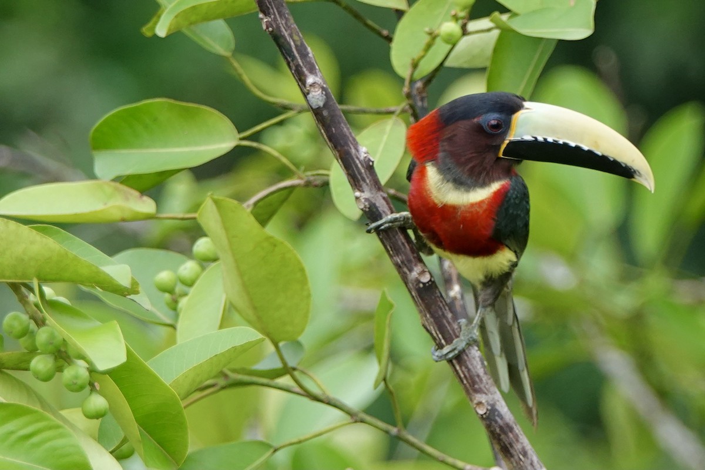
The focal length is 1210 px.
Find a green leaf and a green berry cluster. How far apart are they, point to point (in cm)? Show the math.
Green leaf: pixel (159, 137), depth ≈ 84.3 cm
Green berry cluster: pixel (185, 274), depth ≈ 84.1 cm
Difference across the image ≈ 9.7 cm
Depth difference = 84.3 − 84.1 = 0.2 cm
Straight-line distance = √(difference across the image² + depth difference²) = √(9.7² + 0.2²) = 9.7 cm
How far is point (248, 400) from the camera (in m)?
0.979
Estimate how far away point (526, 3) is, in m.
0.822
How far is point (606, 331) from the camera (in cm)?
117.6
